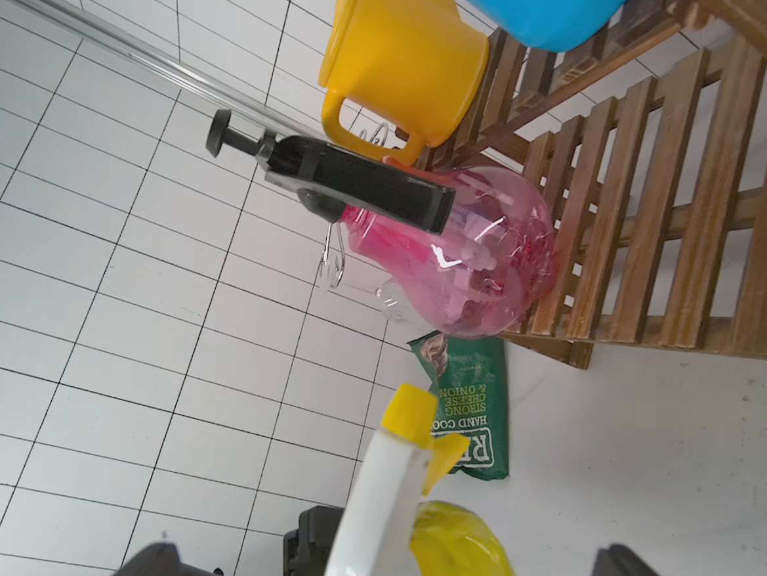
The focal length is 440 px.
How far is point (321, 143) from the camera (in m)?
0.29
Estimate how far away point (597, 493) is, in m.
0.46
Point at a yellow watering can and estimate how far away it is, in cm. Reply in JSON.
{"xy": [406, 60], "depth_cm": 34.7}
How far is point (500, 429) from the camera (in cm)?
62.1
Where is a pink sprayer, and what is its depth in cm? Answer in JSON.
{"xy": [489, 251], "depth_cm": 35.6}
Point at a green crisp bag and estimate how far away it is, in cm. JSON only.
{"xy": [463, 363], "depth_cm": 67.7}
